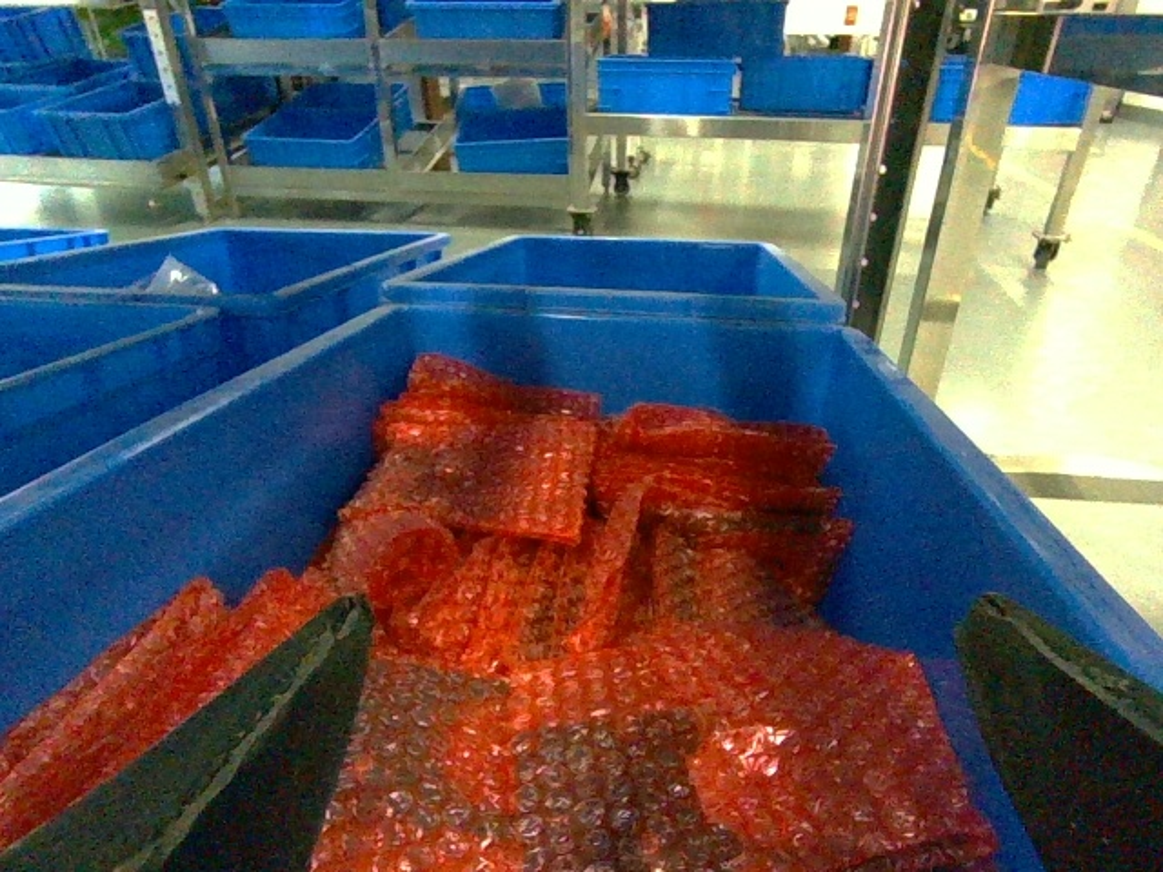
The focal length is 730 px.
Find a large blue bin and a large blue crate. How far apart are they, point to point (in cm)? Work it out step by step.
Large blue bin: at (228, 489), depth ~ 34.0 cm
Large blue crate: at (575, 264), depth ~ 95.4 cm
Offset across the image ~ 30.2 cm
Depth offset = 95.4 - 34.0 = 61.4 cm
Distance = sqrt(offset across the image**2 + depth offset**2) = sqrt(30.2**2 + 61.4**2) = 68.4 cm
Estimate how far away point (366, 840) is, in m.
0.208
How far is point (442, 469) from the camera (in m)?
0.437
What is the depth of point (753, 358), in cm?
53.1
